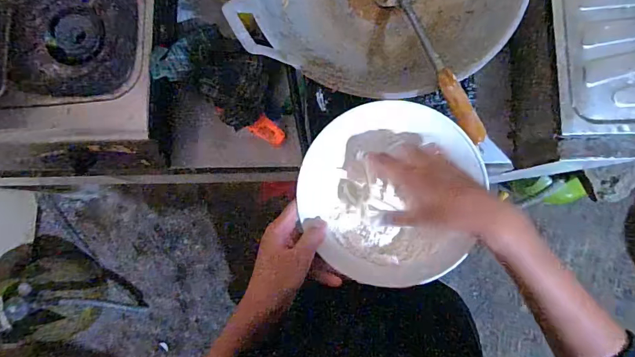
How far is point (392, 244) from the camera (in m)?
0.41
